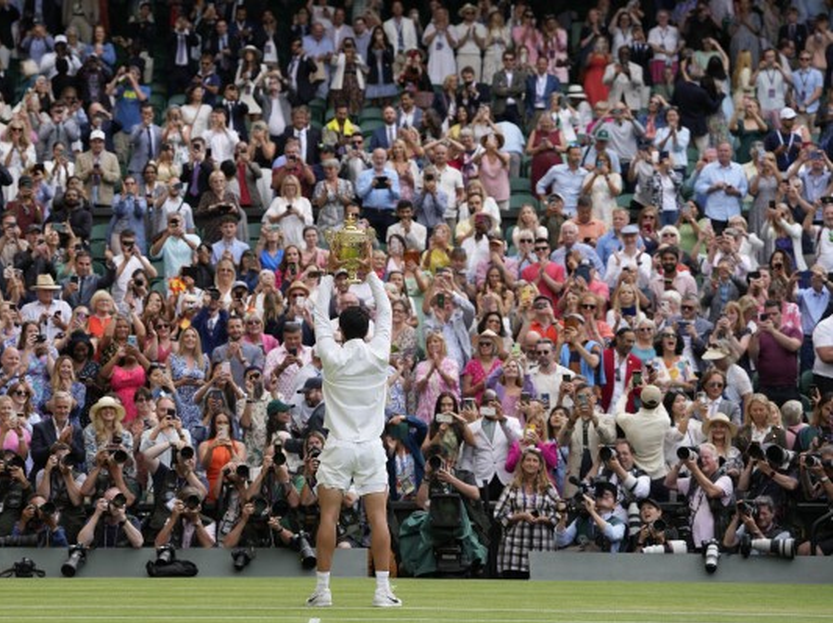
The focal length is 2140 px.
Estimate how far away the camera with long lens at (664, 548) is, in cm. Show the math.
Edges: (642, 548), (687, 548)
Real span ≈ 38.4 cm
Span in the image = 687 - 642 = 45 px
Distance from the camera = focal length × real span / span in the image = 2140 × 38.4 / 45 = 1826.1 cm
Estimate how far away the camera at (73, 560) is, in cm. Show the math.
Edges: (81, 544), (67, 577)
Real span ≈ 29.7 cm
Span in the image = √((81 - 67)² + (577 - 544)²) = 36 px
Distance from the camera = focal length × real span / span in the image = 2140 × 29.7 / 36 = 1765.5 cm
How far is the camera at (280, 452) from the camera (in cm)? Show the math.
Edges: (279, 440), (279, 466)
Real span ≈ 22.1 cm
Span in the image = 466 - 440 = 26 px
Distance from the camera = focal length × real span / span in the image = 2140 × 22.1 / 26 = 1819.0 cm
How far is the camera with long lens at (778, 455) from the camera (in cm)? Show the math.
Edges: (765, 457), (796, 457)
Real span ≈ 27.2 cm
Span in the image = 796 - 765 = 31 px
Distance from the camera = focal length × real span / span in the image = 2140 × 27.2 / 31 = 1877.7 cm
